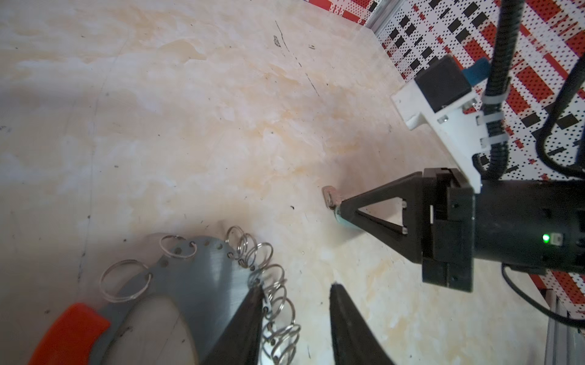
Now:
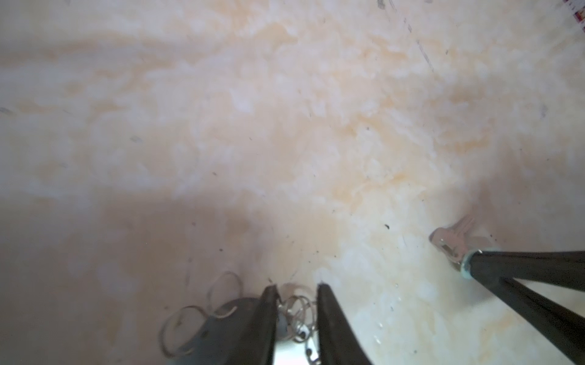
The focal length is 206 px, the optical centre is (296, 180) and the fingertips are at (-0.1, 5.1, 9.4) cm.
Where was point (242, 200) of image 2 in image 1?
[151, 191]
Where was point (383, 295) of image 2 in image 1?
[293, 262]
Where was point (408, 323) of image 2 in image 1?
[314, 281]
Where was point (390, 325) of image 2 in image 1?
[300, 285]
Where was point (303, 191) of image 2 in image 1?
[216, 181]
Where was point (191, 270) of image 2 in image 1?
[85, 265]
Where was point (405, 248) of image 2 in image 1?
[308, 223]
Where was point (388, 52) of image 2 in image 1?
[285, 78]
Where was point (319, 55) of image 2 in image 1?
[227, 73]
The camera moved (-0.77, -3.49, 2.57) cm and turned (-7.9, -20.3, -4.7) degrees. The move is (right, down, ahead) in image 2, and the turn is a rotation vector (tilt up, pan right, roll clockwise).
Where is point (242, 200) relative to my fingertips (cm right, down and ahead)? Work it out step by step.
Match in image 1: (151, 191)
Lens distortion: small
With the camera's turn undone = (151, 191) rotated by (7.9, 20.3, 4.7) degrees = (242, 155)
Shift in y = 155 - 200 = -45 px
Pixels from centre = 155 - 180 = -25 px
Depth = (focal length * move down - pixels from centre * move ahead) / shift = (206 * (-3.49) - (-25) * 2.57) / (-45) = (-718.94 - (-64.25)) / (-45) = -654.69 / (-45) = 14.5 cm
Right of the camera = (x - centre x) * depth / focal length = (242 - 296) * 14.5 / 206 = -3.8 cm
Down from the camera = (y - centre y) * depth / focal length = (200 - 180) * 14.5 / 206 = 1.4 cm
Offset = (right, down, depth) - fingertips = (-3.8, 1.4, 14.5) - (-0.1, 5.1, 9.4) = (-3.7, -3.7, 5.1) cm
Would closing now pinch that exact spot? no
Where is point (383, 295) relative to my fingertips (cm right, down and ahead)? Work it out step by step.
Match in image 1: (293, 262)
Lens distortion: small
With the camera's turn undone = (293, 262) rotated by (7.9, 20.3, 4.7) degrees = (361, 236)
Shift in y = 236 - 295 = -59 px
Pixels from centre = 236 - 180 = 56 px
Depth = (focal length * move down - pixels from centre * move ahead) / shift = (206 * (-3.49) - 56 * 2.57) / (-59) = (-718.94 - 143.92) / (-59) = -862.86 / (-59) = 14.6 cm
Right of the camera ≈ 6.2 cm
Down from the camera ≈ 7.7 cm
Offset = (right, down, depth) - fingertips = (6.2, 7.7, 14.6) - (-0.1, 5.1, 9.4) = (6.3, 2.6, 5.2) cm
Would closing now pinch that exact spot? no
